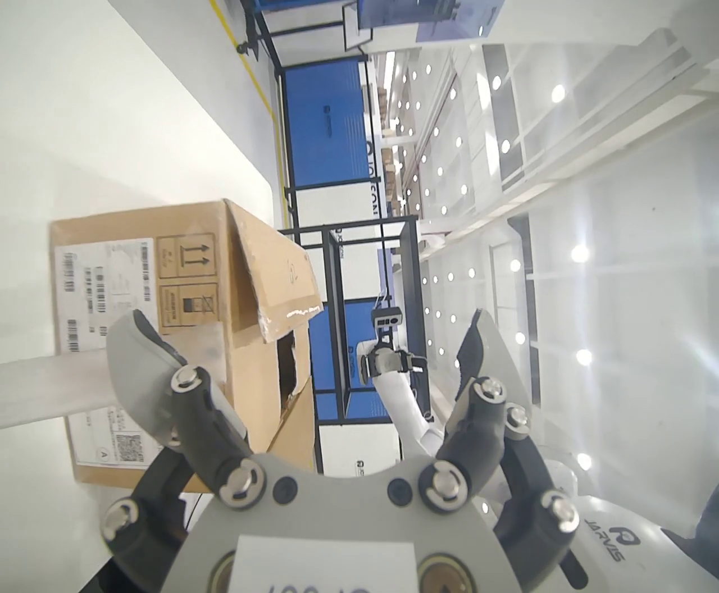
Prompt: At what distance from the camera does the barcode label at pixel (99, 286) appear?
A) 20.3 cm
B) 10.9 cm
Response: A) 20.3 cm

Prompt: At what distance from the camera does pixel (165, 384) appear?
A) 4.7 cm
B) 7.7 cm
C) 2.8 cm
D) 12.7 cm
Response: B) 7.7 cm

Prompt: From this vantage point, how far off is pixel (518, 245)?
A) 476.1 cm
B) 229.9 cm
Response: A) 476.1 cm

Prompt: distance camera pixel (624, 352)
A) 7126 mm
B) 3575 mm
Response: B) 3575 mm

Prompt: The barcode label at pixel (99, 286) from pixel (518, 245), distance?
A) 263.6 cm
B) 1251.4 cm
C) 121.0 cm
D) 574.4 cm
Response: D) 574.4 cm

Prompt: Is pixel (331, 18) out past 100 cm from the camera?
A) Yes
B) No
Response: A) Yes

